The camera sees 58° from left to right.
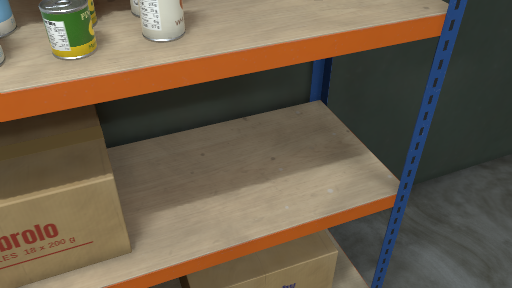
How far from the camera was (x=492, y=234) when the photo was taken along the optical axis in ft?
5.340

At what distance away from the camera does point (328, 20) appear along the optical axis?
74.4 cm

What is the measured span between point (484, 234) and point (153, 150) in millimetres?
1210

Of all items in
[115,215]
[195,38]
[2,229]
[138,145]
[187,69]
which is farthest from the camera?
[138,145]

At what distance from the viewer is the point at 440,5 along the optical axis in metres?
0.800

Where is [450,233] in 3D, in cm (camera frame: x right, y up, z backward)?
(69.2, -31.8, -162.9)

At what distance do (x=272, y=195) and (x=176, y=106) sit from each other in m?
0.355

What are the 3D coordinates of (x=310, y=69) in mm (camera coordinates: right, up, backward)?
(152, 208, -1281)

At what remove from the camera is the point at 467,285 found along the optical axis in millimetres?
1459

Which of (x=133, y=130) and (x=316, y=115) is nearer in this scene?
(x=133, y=130)

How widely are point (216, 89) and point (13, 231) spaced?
604 mm

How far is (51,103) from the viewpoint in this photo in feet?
1.950

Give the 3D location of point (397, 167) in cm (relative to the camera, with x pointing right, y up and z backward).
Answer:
(53.0, -8.8, -171.5)

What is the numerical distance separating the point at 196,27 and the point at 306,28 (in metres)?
0.172

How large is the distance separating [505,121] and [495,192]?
286mm

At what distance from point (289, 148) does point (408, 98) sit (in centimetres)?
57.1

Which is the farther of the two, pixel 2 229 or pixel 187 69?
pixel 2 229

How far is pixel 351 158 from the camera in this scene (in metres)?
1.132

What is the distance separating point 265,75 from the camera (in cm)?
123.2

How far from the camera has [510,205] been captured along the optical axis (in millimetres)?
1742

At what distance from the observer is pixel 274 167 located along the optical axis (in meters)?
1.103

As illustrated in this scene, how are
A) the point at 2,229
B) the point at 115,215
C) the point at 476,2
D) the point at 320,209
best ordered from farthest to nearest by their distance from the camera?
1. the point at 476,2
2. the point at 320,209
3. the point at 115,215
4. the point at 2,229

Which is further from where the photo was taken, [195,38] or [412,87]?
[412,87]
